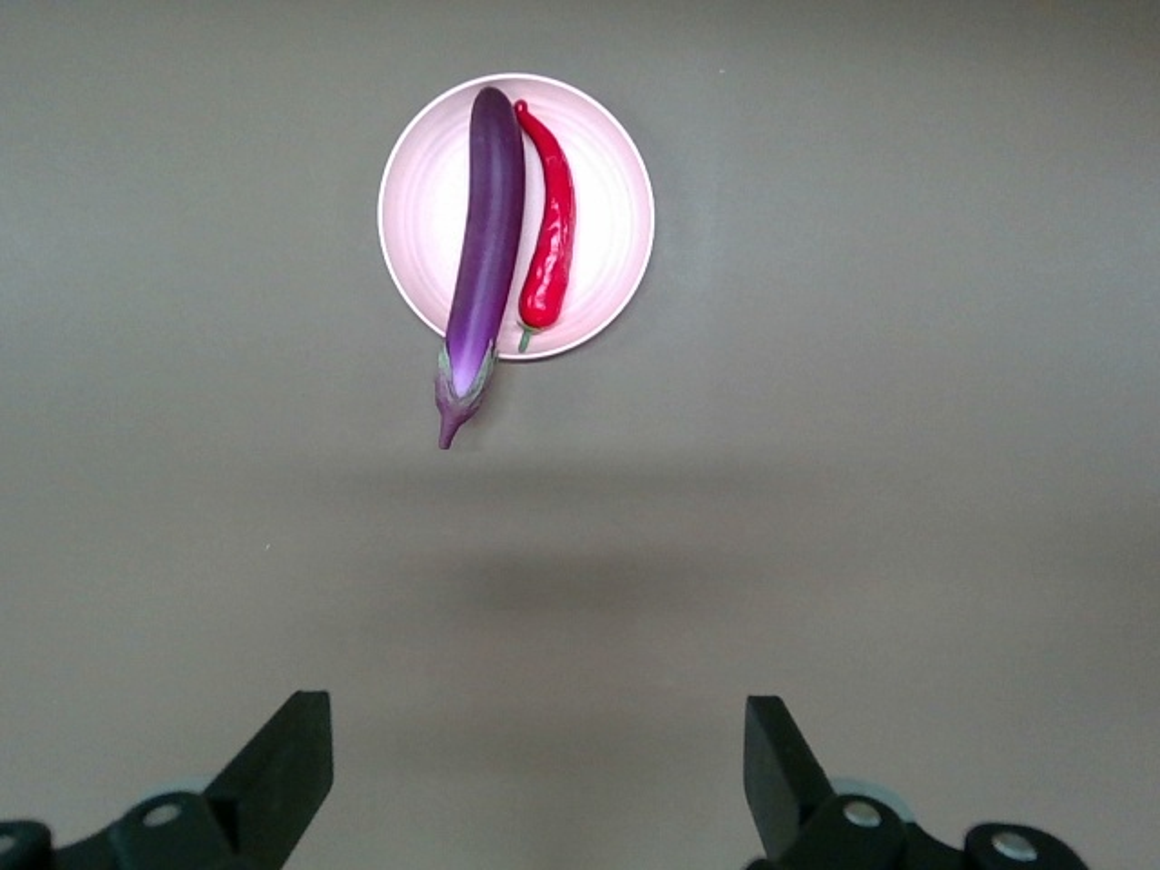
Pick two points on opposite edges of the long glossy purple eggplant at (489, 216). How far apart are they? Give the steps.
Actual span ≈ 22.6 cm
Edge pixels: (462, 423), (505, 98)
Span in the image = √((505 − 462)² + (423 − 98)²) = 328 px
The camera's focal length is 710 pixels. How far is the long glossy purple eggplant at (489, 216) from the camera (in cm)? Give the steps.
Depth = focal length × actual span ÷ span in the image = 710 × 22.6 ÷ 328 = 48.9 cm
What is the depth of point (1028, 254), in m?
0.526
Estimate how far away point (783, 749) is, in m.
0.124
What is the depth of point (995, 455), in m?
0.549
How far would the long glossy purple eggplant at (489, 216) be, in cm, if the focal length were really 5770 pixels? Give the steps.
Depth = focal length × actual span ÷ span in the image = 5770 × 22.6 ÷ 328 = 397.6 cm
